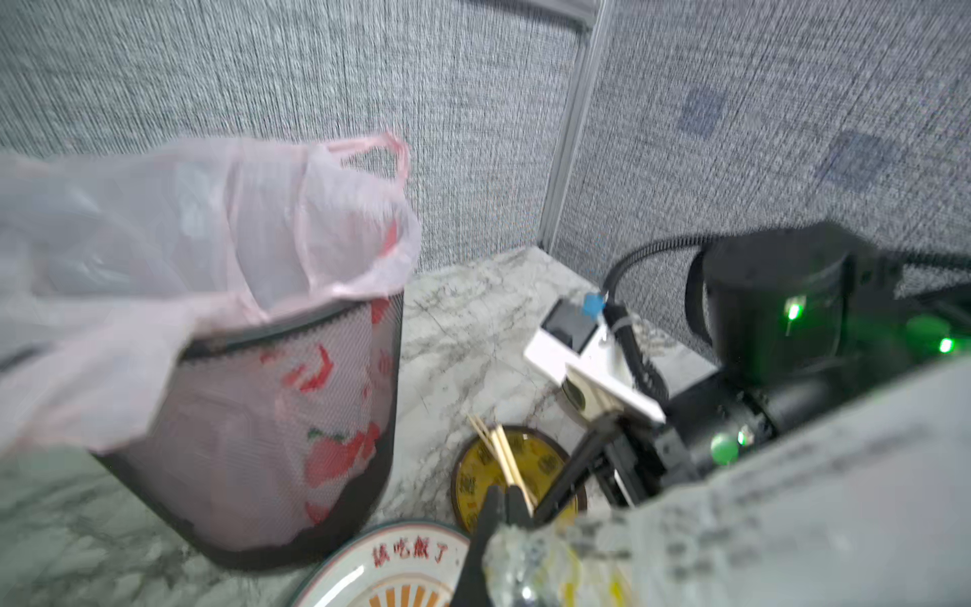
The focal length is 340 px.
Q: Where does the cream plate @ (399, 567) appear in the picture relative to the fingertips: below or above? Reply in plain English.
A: In the picture, the cream plate @ (399, 567) is below the fingertips.
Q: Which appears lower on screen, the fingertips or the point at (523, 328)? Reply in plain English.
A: The fingertips are lower in the picture.
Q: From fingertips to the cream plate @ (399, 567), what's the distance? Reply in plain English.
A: Around 28 centimeters to the cream plate.
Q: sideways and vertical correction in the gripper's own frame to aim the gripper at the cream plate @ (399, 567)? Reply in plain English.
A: Go 9 centimeters left and 24 centimeters down.
